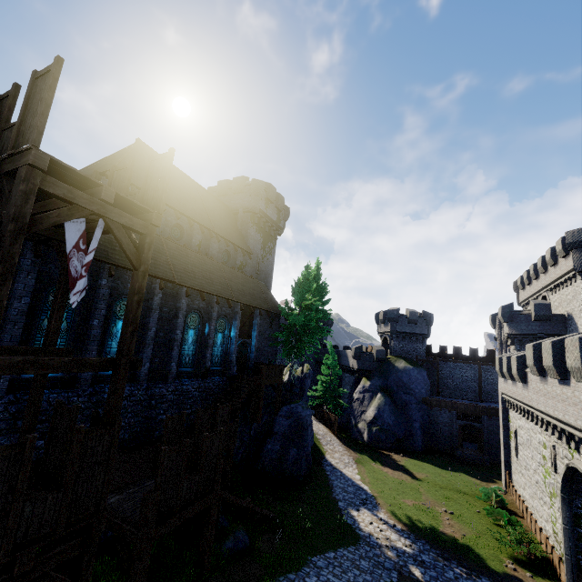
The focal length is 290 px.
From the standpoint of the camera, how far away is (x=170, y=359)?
17672mm

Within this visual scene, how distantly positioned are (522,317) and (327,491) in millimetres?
27592

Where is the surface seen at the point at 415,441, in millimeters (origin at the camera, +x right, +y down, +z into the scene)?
(14570, 17665, 34156)

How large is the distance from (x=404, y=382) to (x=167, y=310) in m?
32.0

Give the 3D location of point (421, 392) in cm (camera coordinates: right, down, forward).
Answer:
(1662, 1291, 3706)

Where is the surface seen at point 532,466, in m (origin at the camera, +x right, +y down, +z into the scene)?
(16.71, 12.12, 20.14)

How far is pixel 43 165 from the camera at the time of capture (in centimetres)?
610

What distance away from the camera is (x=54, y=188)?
6406 mm

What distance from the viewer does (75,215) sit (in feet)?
22.5

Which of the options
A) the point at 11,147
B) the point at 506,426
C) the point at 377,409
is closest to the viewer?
the point at 11,147

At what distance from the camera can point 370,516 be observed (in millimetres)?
19609

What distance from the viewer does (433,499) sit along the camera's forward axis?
75.0ft

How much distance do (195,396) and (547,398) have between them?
812 inches

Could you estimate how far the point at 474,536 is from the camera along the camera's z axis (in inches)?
730

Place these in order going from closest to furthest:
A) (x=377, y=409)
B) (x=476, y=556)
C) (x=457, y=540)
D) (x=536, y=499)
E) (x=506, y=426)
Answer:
(x=476, y=556) → (x=457, y=540) → (x=536, y=499) → (x=506, y=426) → (x=377, y=409)

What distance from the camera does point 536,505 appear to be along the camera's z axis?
19.3 meters

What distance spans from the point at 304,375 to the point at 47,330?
80.5 ft

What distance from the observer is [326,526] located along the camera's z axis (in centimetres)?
1753

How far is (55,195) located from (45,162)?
0.70 m

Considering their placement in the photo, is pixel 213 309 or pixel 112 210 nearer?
pixel 112 210

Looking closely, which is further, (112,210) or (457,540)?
(457,540)

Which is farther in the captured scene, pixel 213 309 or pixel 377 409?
pixel 377 409

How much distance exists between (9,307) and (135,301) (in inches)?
275
